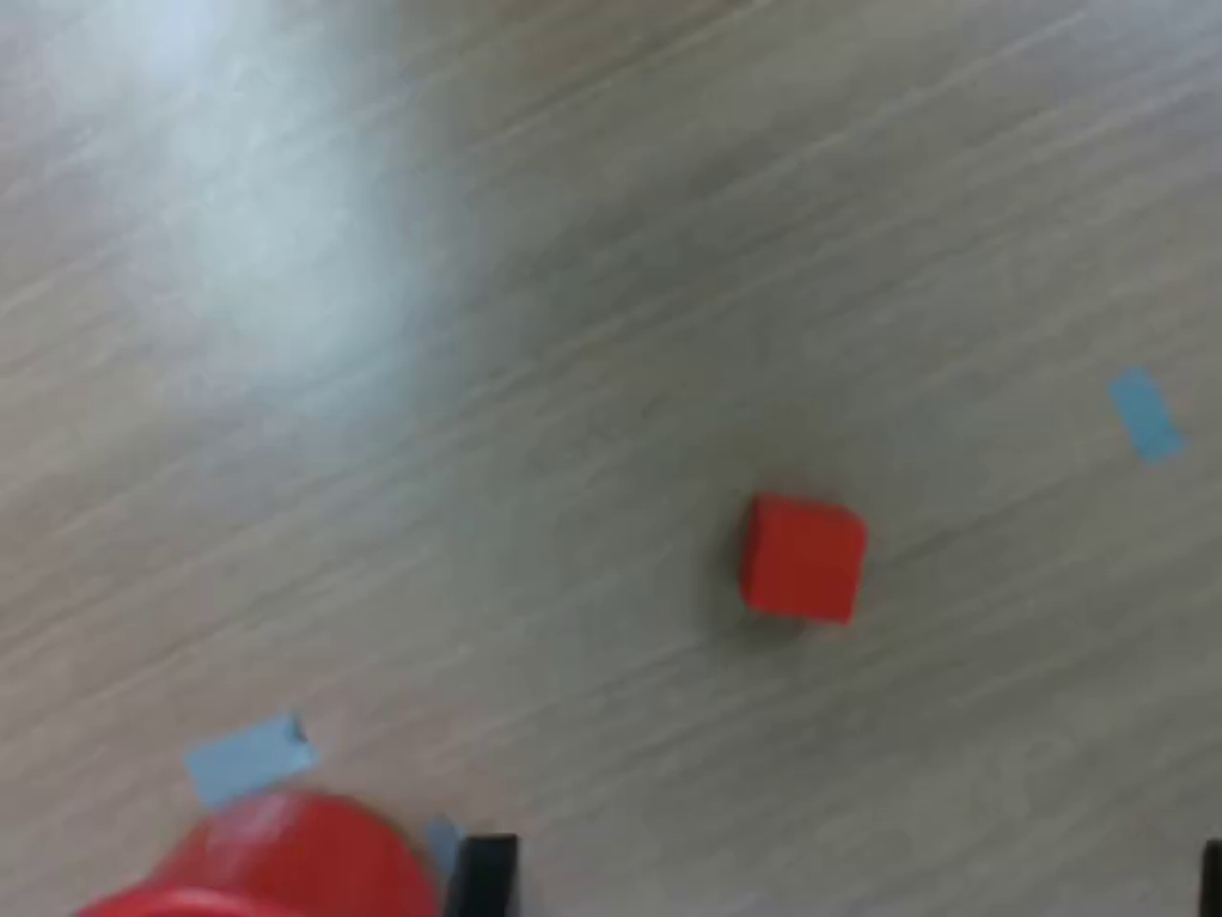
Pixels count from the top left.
What's the grasp width for the small red cube? In inches, please. Tell me briefly.
About 1.1 inches, judging by the image.
What's the camera's distance to the small red cube? In inches, please. Tell me briefly.
Estimated at 11.1 inches.
